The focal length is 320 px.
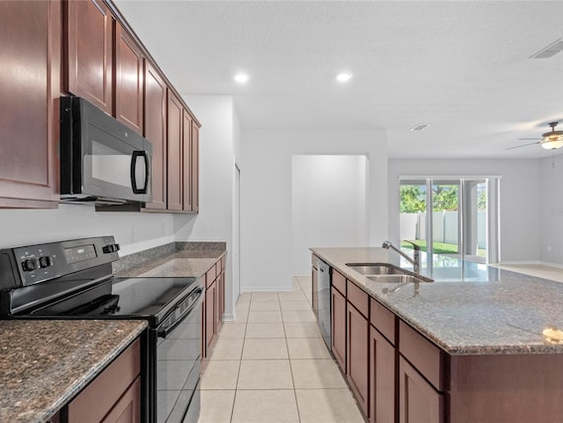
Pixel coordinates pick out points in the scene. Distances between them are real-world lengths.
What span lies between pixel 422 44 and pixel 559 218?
770 centimetres

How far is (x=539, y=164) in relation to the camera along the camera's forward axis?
8.36m

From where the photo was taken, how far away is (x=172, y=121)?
269 centimetres

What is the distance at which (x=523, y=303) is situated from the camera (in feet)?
4.78

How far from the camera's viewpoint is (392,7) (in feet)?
7.35

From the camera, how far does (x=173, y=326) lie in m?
1.40

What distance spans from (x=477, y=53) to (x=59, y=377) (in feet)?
12.0

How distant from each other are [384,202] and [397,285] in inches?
152

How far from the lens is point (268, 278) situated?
531 centimetres

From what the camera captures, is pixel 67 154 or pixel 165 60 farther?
pixel 165 60

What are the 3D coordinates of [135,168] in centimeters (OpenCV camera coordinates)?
(-80, -24, 170)

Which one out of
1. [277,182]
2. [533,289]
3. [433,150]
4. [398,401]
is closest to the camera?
[398,401]

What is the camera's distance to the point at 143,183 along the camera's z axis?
1791 millimetres

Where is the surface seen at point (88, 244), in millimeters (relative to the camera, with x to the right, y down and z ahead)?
(-1136, 196, 1815)

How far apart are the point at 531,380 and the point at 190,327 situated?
4.99 feet

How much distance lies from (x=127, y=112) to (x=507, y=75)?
3.74 metres

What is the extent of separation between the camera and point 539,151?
7.50 meters

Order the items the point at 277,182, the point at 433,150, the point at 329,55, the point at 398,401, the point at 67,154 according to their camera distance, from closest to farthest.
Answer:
1. the point at 67,154
2. the point at 398,401
3. the point at 329,55
4. the point at 277,182
5. the point at 433,150

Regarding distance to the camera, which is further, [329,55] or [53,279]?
[329,55]

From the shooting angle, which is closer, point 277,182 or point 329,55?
point 329,55

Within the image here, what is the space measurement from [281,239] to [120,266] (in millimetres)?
3189

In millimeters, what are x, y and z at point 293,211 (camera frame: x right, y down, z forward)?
(256, -10, 6802)

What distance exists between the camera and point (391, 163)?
8.20 meters
